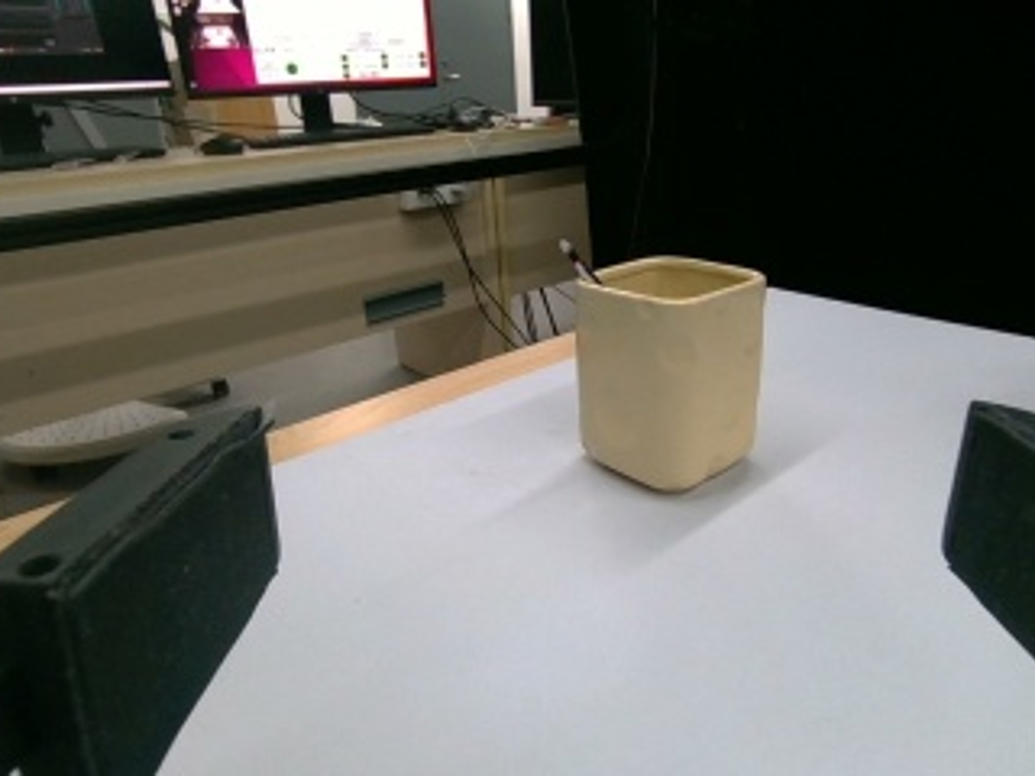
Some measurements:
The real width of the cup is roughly four inches.
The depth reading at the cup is thirteen inches.
